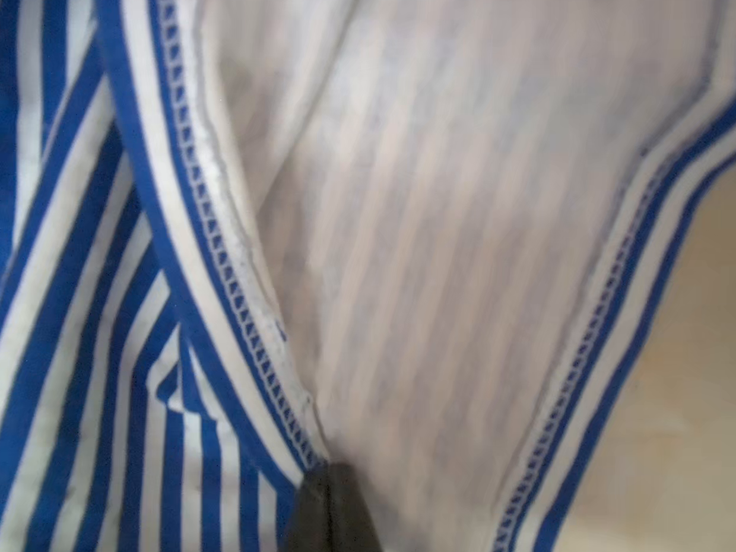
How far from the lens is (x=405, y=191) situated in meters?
0.086

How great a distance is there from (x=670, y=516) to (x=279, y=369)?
10.1 centimetres

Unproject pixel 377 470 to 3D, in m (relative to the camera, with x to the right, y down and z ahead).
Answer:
(0.002, 0.044, 0.097)

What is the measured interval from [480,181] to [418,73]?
24 mm

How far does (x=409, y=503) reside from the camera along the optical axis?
99mm

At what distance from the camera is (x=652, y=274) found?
9.7 cm

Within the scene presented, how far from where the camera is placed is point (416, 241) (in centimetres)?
9.0

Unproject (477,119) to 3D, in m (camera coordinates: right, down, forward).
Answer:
(0.022, -0.030, 0.083)

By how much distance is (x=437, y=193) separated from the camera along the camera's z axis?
8.7cm

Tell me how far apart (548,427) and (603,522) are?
2.8 centimetres

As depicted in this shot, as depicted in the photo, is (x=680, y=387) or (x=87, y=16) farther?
(x=680, y=387)

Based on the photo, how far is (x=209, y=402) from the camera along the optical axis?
91mm

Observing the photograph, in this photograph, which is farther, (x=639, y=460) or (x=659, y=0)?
(x=639, y=460)

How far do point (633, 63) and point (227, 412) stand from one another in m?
0.108

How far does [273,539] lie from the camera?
97 mm

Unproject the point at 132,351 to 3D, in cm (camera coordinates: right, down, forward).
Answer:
(-5.5, 1.6, 8.8)

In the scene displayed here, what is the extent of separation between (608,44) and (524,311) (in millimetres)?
53

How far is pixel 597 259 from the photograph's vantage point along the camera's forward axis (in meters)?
0.095

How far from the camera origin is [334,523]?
7.4 centimetres

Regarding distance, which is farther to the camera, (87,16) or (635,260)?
(635,260)

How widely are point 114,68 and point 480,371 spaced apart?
94 mm
